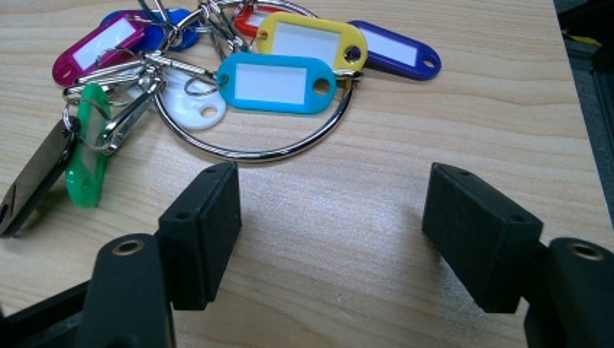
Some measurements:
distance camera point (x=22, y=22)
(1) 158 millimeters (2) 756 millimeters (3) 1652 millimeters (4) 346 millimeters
1
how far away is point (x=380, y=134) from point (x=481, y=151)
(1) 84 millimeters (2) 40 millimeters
2
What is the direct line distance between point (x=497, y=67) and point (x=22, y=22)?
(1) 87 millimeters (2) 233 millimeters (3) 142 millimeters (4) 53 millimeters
2
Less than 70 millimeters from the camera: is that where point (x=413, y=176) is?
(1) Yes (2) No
2
